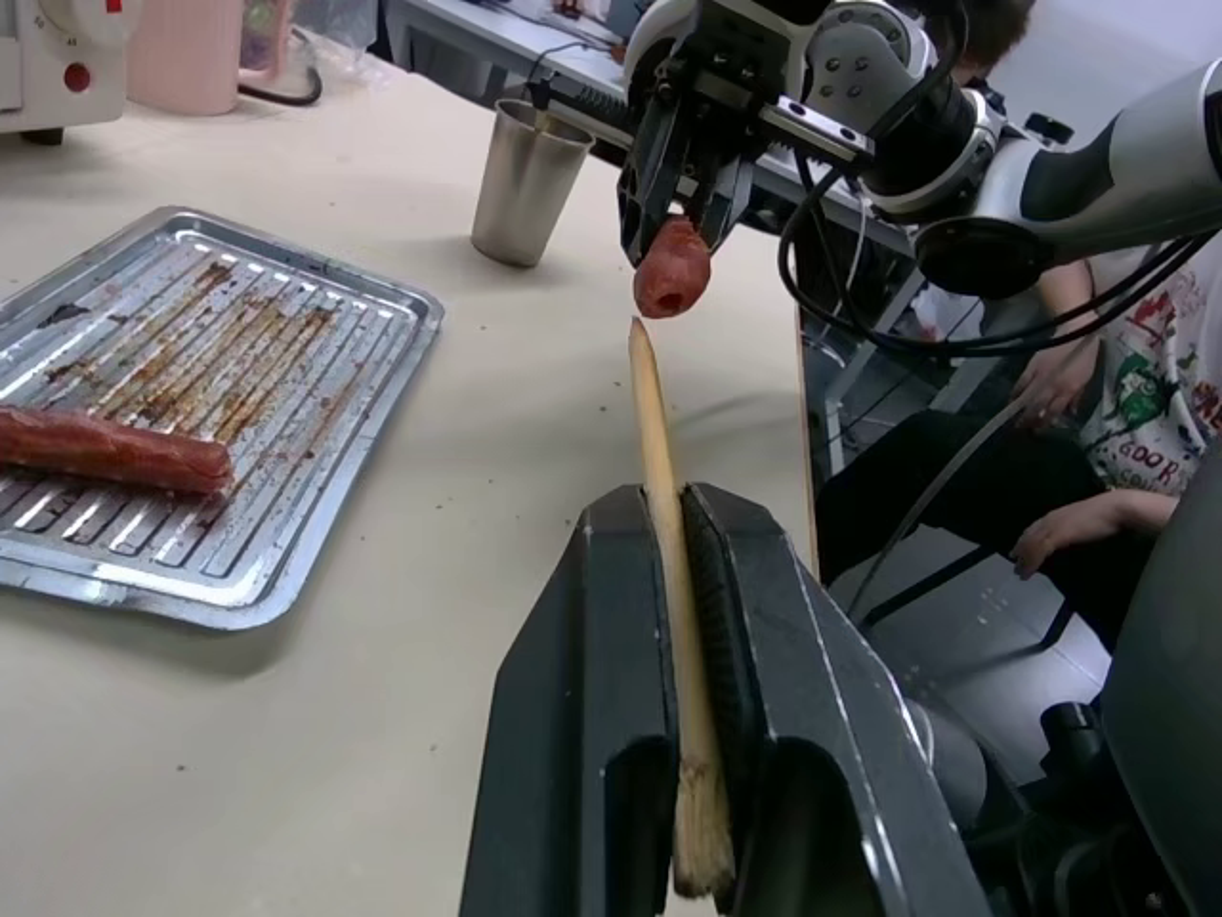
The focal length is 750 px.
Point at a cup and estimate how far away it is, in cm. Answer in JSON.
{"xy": [527, 182], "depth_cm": 43.0}
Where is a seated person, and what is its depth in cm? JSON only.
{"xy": [1098, 476], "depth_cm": 125.2}
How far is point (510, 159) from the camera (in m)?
0.423
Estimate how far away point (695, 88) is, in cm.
24.6
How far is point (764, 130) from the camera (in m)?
0.255
